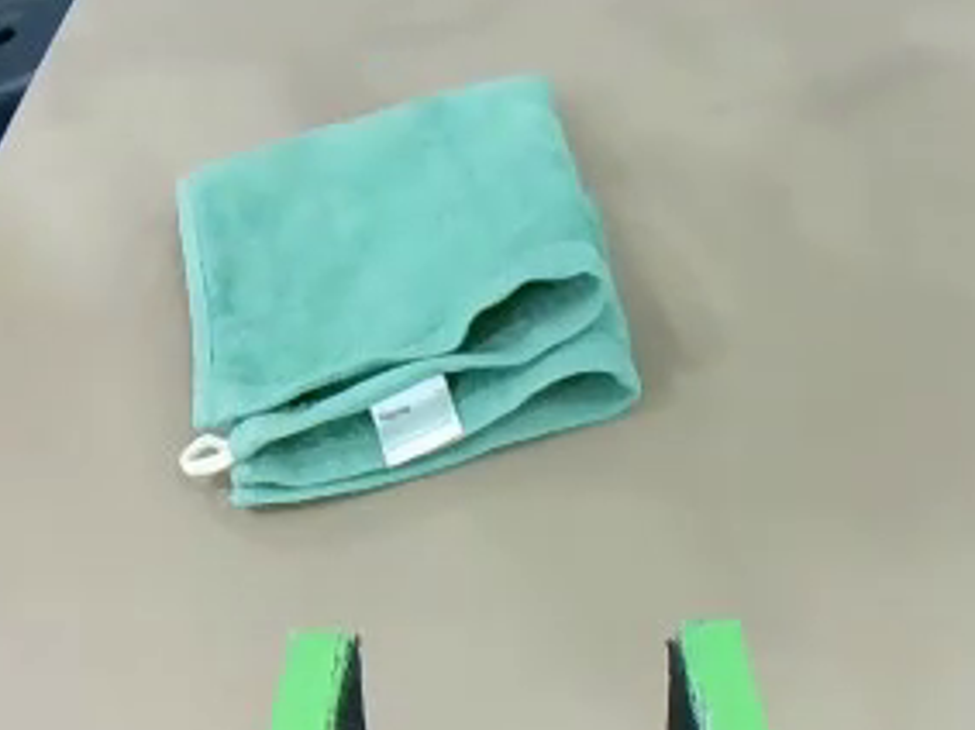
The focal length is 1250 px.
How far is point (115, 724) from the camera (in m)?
0.430
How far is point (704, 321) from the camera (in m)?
0.496
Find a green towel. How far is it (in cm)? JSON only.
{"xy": [394, 259], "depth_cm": 51.5}
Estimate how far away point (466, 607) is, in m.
0.440
